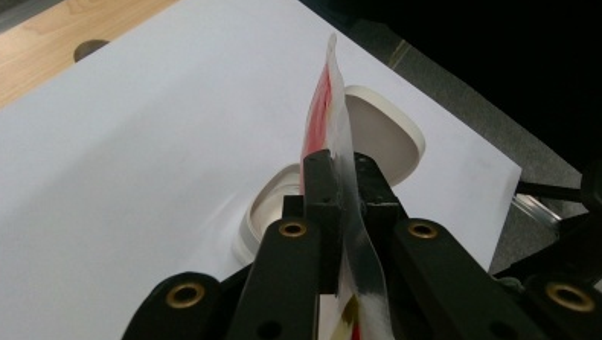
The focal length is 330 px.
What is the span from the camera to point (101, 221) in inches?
11.59

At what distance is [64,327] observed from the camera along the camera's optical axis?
25.7 centimetres

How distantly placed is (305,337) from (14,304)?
313 mm

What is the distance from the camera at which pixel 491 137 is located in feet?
4.382

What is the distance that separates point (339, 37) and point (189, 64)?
0.211 meters

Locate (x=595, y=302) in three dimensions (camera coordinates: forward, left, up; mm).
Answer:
(57, -52, -23)

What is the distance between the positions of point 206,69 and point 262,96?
0.239 ft

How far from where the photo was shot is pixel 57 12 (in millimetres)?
390

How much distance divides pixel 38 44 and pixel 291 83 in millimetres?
285

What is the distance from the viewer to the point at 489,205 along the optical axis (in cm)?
42.0

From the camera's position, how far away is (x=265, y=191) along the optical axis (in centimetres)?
24.6

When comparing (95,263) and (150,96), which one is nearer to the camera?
(95,263)

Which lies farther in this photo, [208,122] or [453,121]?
[453,121]

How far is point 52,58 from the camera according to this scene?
365 mm

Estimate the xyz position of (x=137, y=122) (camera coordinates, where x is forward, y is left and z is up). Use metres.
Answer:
(0.341, 0.168, 0.049)

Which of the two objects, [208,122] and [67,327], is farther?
[208,122]

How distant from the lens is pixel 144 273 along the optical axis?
28.7cm

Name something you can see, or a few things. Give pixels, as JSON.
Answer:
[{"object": "packet", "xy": [331, 105]}]
